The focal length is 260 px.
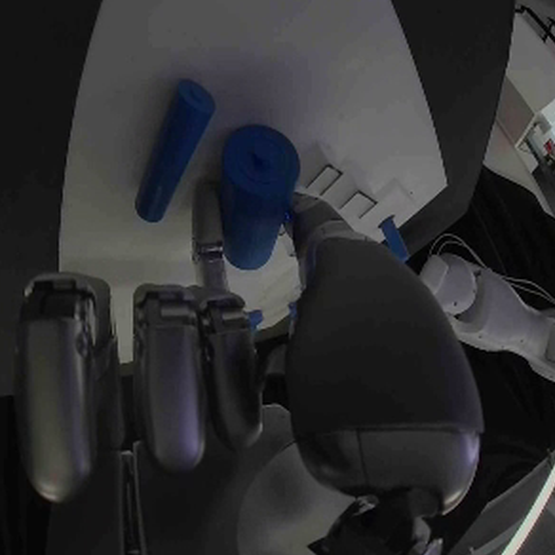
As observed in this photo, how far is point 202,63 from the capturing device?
71 millimetres

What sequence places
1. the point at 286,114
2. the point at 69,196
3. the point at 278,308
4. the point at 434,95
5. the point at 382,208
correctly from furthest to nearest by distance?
the point at 278,308, the point at 382,208, the point at 434,95, the point at 286,114, the point at 69,196

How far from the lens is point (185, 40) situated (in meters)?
0.06

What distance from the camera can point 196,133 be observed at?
76mm

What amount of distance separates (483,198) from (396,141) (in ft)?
4.68

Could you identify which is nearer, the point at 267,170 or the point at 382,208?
the point at 267,170

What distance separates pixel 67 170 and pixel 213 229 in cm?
6.5

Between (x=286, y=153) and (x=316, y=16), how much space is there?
0.151ft

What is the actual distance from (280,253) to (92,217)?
0.533 feet

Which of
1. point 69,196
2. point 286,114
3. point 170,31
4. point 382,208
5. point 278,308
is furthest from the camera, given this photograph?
point 278,308

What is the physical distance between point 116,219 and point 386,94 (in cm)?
15.3

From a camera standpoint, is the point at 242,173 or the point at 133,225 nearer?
the point at 242,173

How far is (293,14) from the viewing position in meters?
0.07

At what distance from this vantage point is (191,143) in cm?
7.8

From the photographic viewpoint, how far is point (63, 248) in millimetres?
101

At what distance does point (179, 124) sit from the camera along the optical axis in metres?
0.07

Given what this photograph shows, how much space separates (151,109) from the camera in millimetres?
75

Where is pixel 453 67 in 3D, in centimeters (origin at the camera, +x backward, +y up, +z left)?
(-12.7, 11.1, -12.2)

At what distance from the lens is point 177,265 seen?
0.16 metres

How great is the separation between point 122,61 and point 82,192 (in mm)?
50

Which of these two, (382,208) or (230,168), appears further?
(382,208)

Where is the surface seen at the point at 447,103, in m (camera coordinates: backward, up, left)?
(-0.158, 0.107, -0.136)

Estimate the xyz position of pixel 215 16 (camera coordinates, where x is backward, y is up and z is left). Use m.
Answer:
(-0.060, 0.064, 0.018)
